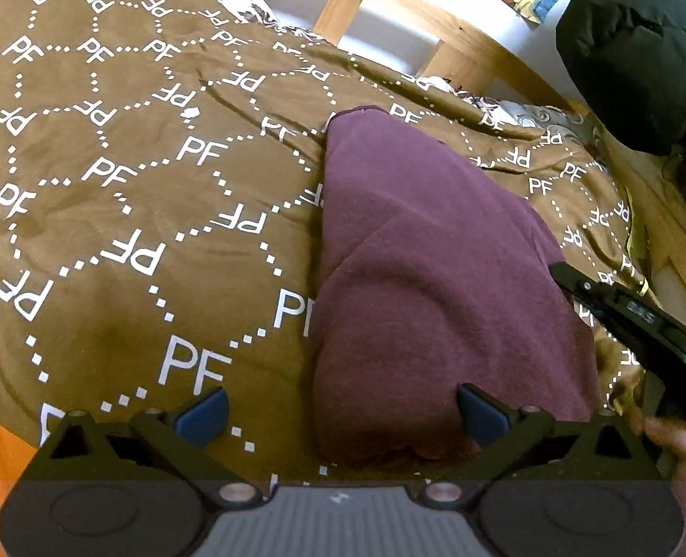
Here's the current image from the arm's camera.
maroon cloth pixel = (432, 280)
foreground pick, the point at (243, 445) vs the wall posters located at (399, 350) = Not in frame
